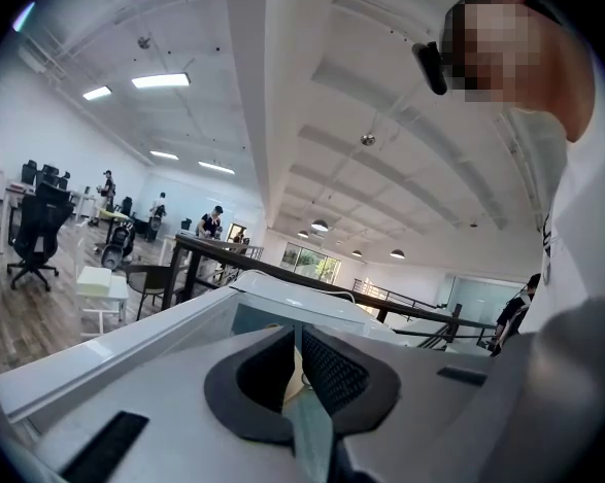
Need depth of point (312, 166) from the camera. Answer in feet. Tell me briefly.
The camera is separated from point (312, 166) by 14.5 ft.
From the camera, how far is point (411, 142) (feet)? Answer in a sentence.
The estimated depth of point (411, 142) from the camera is 7.6 ft.
How far away from the viewer does point (406, 227) sit (feet)? Tell me briefly.
Measured from the camera, point (406, 227) is 17.2 ft away.
what depth is point (235, 257) at
Answer in feet. Answer in a sentence.
From the look of it, point (235, 257) is 3.0 ft from the camera.
Which of these is closer to the viewer: point (343, 312) or point (403, 206)? Answer in a sentence.
Weighing point (343, 312) against point (403, 206) for camera distance, the nearer is point (343, 312).
Point (224, 216) — depth (feet)? Tell me briefly.
Along the camera's viewing axis, point (224, 216) is 16.5 ft out.
